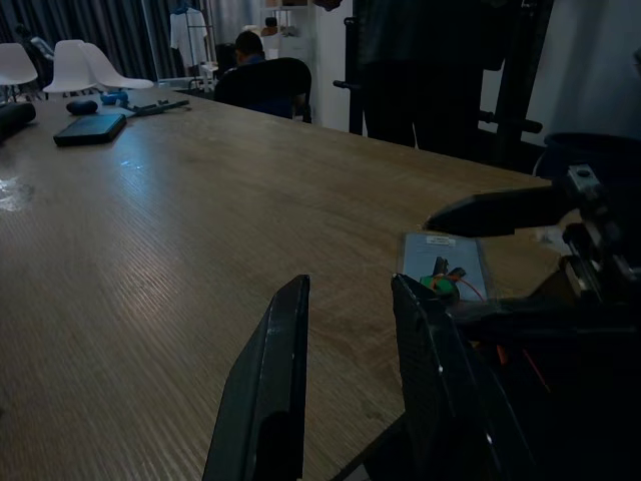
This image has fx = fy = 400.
Question: Please compute the straight-line distance between the surface at <33, 430> and the surface at <322, 430>. Give it in cm. Tell me briefly.
Answer: Around 13 cm, point to point.

Question: Is the separation between the surface at <39, 249> and the camera under 80 cm? Return a boolean.
Answer: True

Question: is the surface at <322, 430> behind the surface at <18, 299> depth-wise
Return a boolean.
Answer: False

